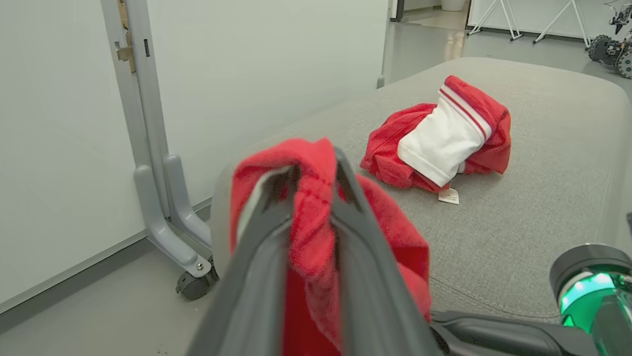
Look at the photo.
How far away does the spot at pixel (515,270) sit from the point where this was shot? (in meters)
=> 0.402 m
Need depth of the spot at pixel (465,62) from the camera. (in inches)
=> 45.6 in
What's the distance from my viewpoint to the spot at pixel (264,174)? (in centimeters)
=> 9.5 cm
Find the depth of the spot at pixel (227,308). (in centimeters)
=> 6.6 cm
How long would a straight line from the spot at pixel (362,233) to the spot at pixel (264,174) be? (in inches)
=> 1.2 in
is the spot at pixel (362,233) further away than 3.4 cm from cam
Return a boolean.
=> true
